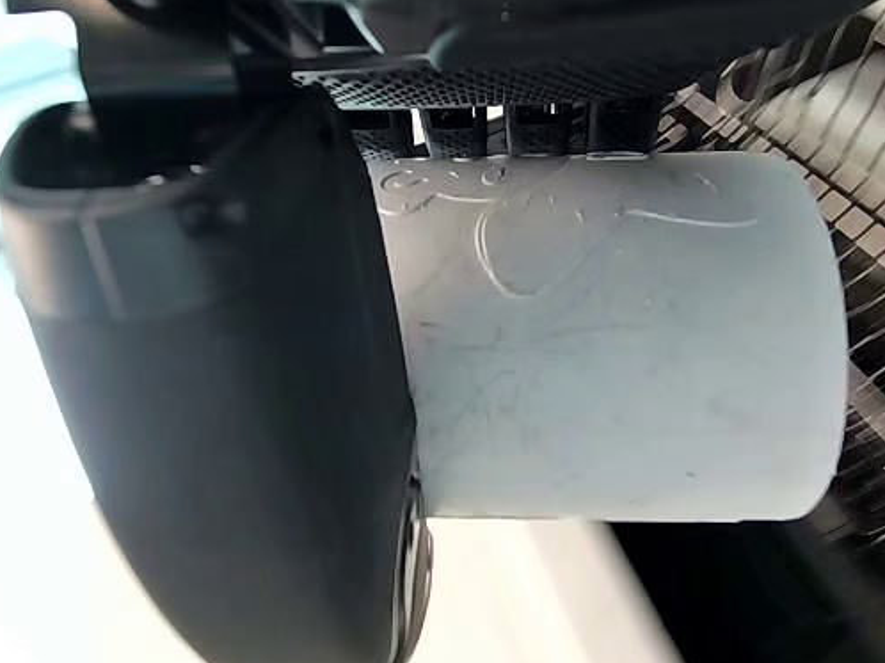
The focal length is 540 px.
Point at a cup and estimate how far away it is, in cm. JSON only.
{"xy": [612, 345], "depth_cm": 7.6}
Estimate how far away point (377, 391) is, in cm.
6.0
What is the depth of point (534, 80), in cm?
7.7
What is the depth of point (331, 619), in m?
0.062
